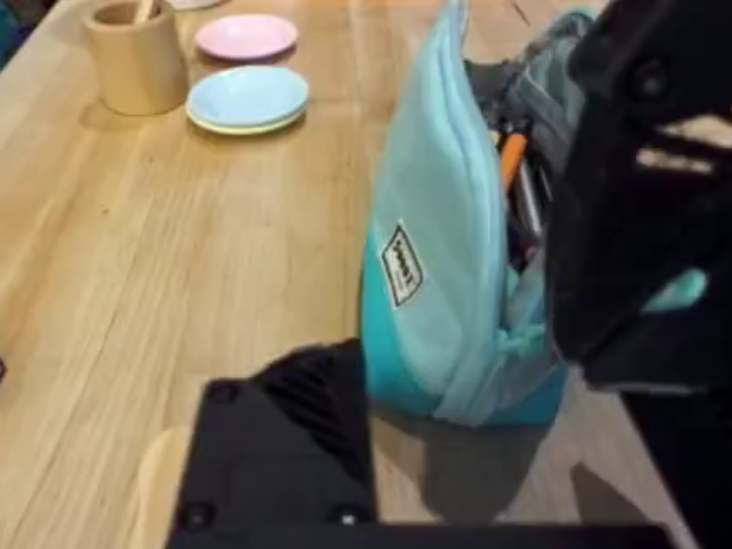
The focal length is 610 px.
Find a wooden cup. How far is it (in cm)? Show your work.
Location: (138, 54)
Opposite edges: (96, 67), (178, 47)
Apparent span = √((178 - 96)² + (67 - 47)²) = 84 px
Physical span ≈ 5.3 cm
Distance from the camera = focal length · physical span / apparent span = 610 · 5.3 / 84 = 38.5 cm
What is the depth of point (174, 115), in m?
0.413
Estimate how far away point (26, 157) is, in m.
0.379
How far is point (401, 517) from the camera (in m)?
0.212
